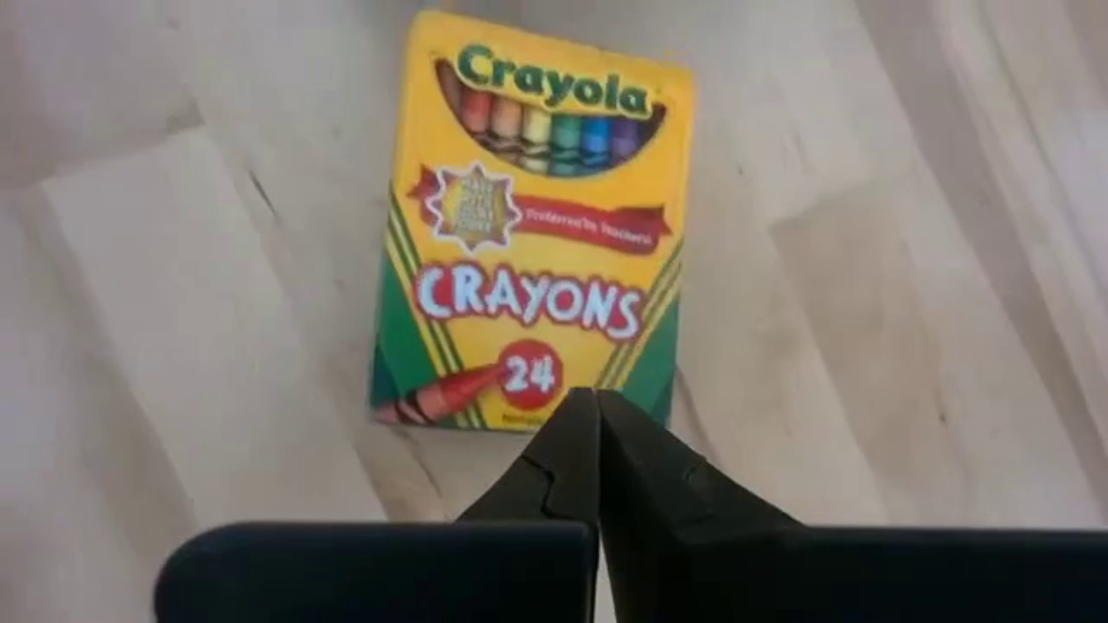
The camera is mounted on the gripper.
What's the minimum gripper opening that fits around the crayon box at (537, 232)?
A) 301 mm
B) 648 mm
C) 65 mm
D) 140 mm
C
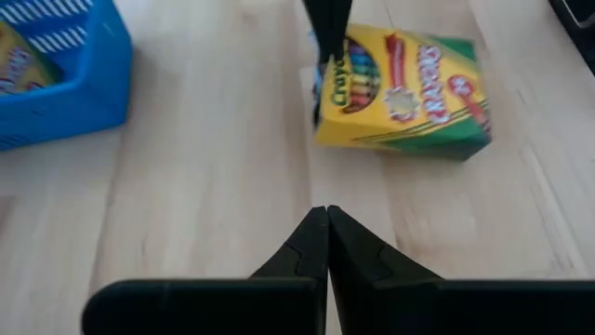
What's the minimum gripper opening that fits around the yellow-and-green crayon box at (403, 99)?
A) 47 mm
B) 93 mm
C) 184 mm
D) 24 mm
B
